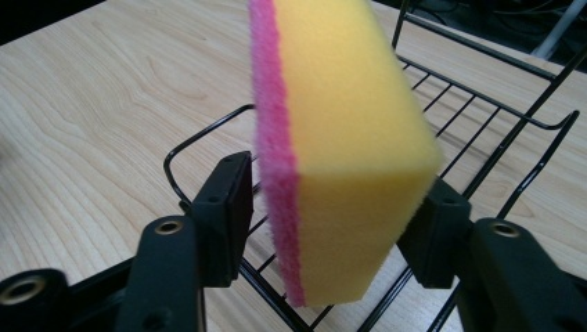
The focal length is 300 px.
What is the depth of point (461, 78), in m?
0.273
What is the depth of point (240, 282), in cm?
17.5
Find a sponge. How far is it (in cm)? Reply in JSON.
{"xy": [350, 157], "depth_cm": 3.9}
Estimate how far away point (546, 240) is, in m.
0.182
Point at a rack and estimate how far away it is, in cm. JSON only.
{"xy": [458, 104], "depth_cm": 25.2}
